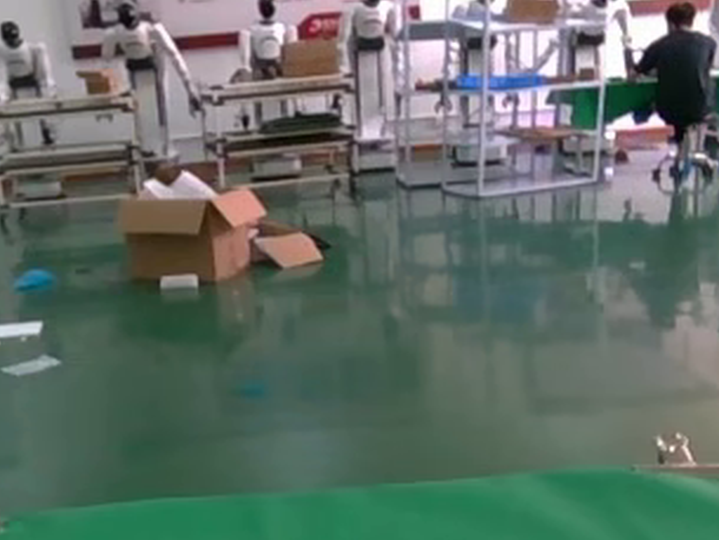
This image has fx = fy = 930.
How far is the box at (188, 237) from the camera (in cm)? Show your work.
Physical span: about 58.7 cm
Edges: (127, 243), (247, 233)
Span in the image = sqrt((247 - 127)^2 + (243 - 233)^2) = 120 px
Depth = focal length * physical span / span in the image = 930 * 58.7 / 120 = 454.9 cm
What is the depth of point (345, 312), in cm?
400.7
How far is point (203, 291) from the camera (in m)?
4.498
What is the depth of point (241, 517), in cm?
74.1
